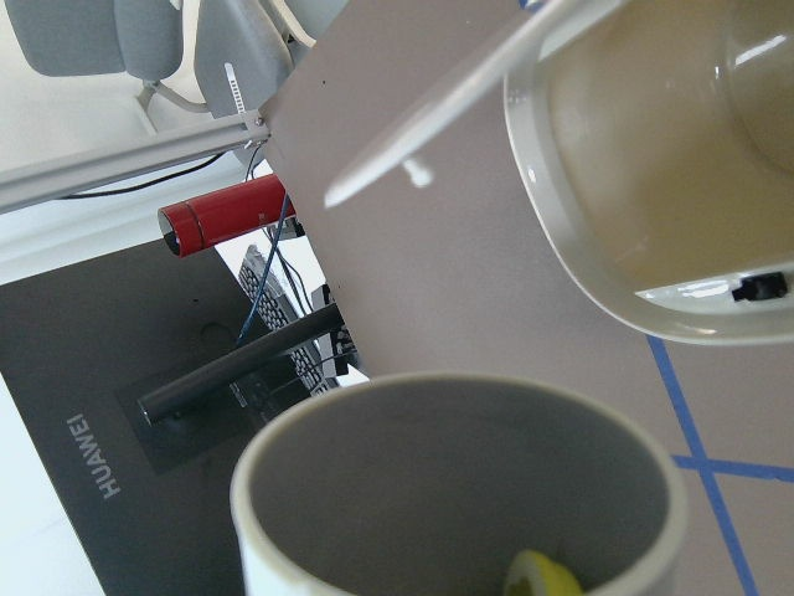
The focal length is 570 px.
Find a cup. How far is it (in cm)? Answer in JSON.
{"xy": [403, 484], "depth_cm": 14.9}
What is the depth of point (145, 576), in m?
0.627
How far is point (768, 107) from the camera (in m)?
0.262
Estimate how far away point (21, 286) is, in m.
0.748
